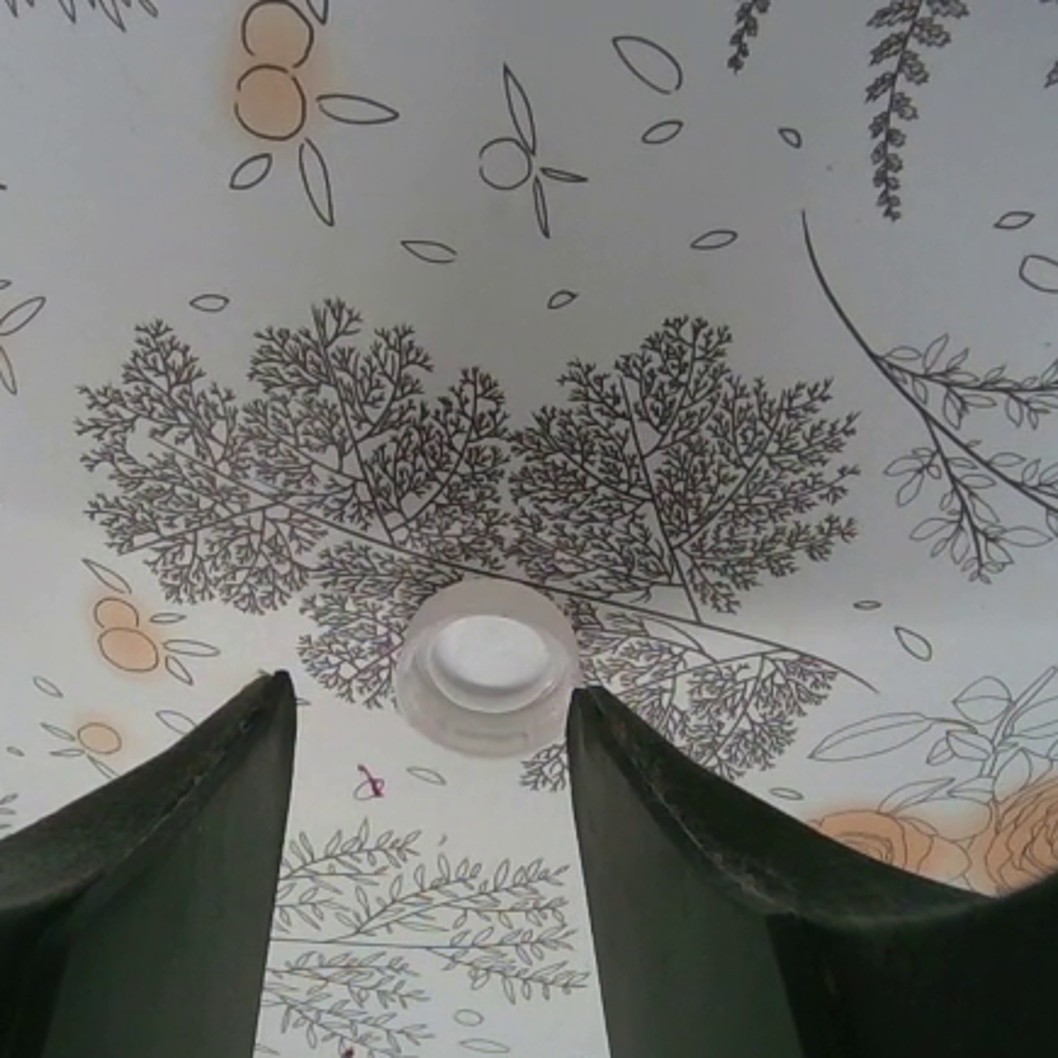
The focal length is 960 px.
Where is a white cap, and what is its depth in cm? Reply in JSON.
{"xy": [485, 665], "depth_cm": 15.9}
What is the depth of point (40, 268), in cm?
13.9
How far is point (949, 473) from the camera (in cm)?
14.0
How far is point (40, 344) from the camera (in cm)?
14.5
